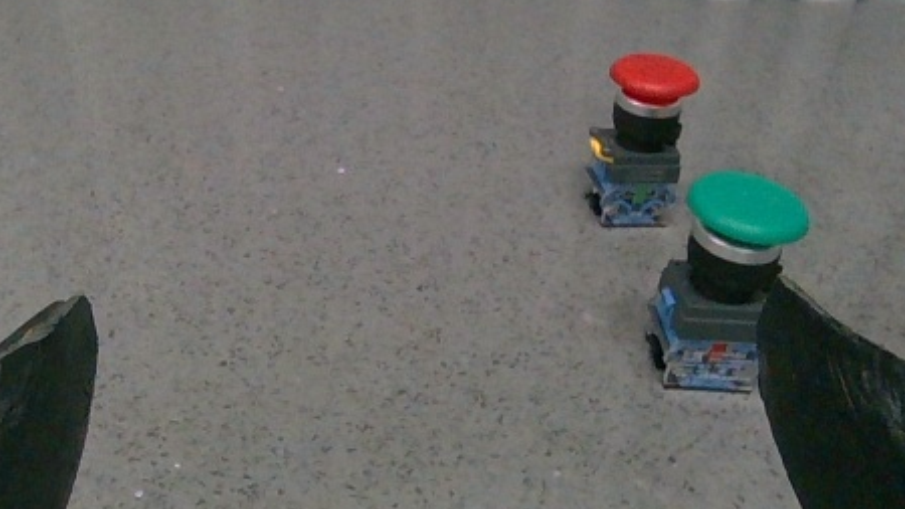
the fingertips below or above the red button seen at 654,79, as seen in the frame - Below
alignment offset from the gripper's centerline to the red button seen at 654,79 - Right: 0.127m, down: 0.081m
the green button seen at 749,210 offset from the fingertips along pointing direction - 0.134m
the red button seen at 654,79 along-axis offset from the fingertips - 0.236m
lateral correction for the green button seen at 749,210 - Right
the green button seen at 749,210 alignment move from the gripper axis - Right: 0.122m, down: 0.080m
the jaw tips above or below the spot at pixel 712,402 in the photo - Above
